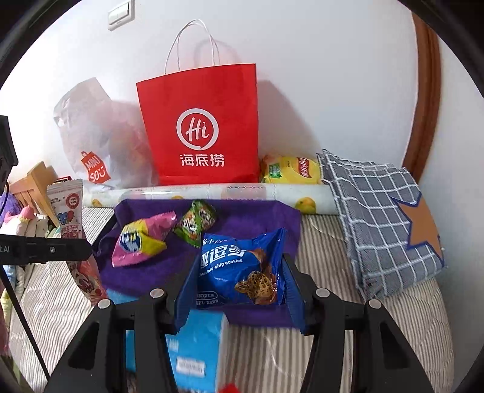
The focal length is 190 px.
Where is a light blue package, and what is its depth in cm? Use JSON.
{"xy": [197, 351], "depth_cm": 12.8}
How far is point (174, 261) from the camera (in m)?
0.272
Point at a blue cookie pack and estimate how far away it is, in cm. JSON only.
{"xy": [239, 272], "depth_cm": 10.0}
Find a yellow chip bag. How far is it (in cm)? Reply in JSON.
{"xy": [278, 169], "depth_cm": 39.2}
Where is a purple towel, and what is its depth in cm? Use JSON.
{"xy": [241, 219], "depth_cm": 33.7}
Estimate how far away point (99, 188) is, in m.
0.381
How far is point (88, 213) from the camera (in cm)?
38.0
